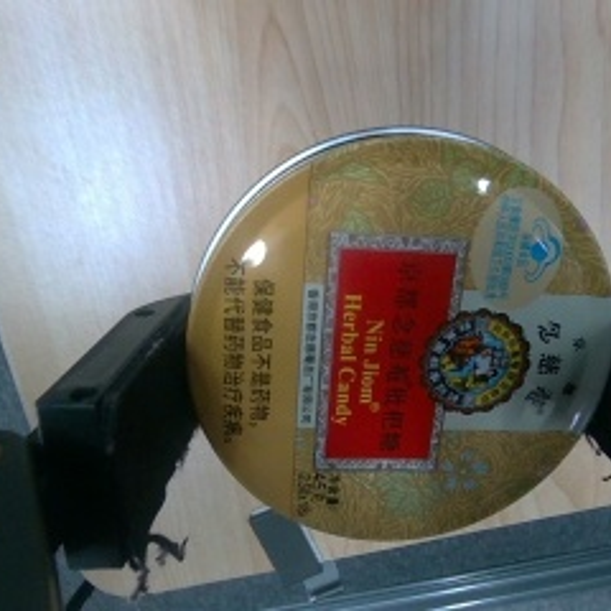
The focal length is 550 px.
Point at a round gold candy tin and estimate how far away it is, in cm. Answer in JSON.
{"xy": [403, 314], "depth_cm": 8.2}
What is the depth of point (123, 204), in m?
0.213
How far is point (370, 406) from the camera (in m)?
0.086
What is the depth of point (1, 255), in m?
0.213
